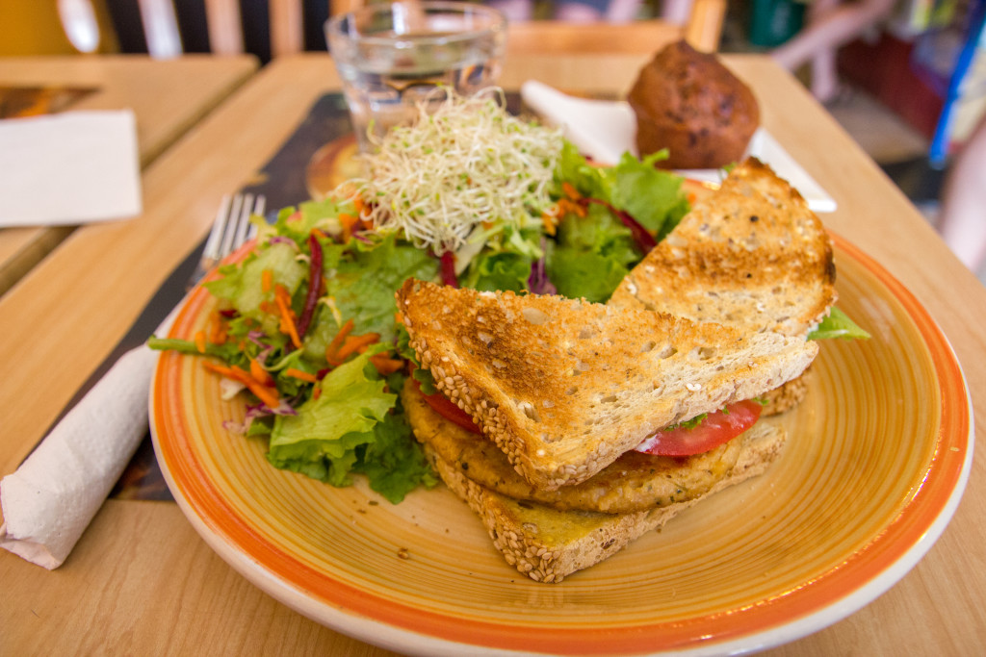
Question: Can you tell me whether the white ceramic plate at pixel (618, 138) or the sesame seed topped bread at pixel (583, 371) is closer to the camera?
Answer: Looks like the sesame seed topped bread.

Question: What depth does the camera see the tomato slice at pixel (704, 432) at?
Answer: Roughly 19.5 centimetres from the viewpoint.

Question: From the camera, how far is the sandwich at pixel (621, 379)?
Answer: Somewhere near 19.4 centimetres.

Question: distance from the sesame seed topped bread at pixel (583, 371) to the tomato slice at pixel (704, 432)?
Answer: My estimate is 3.7 centimetres.

